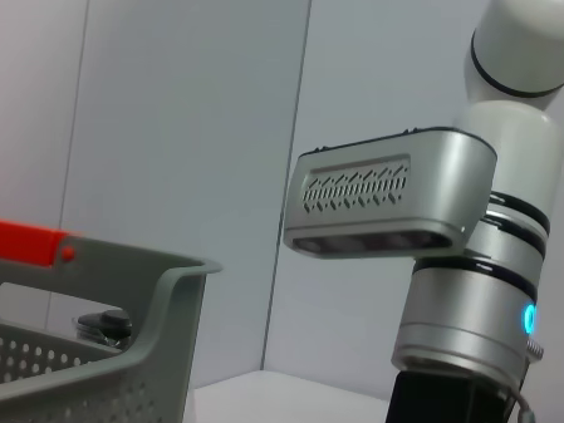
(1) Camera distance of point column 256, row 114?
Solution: 35.3 inches
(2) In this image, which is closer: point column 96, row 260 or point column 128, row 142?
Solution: point column 96, row 260
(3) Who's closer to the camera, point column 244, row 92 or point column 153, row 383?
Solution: point column 153, row 383
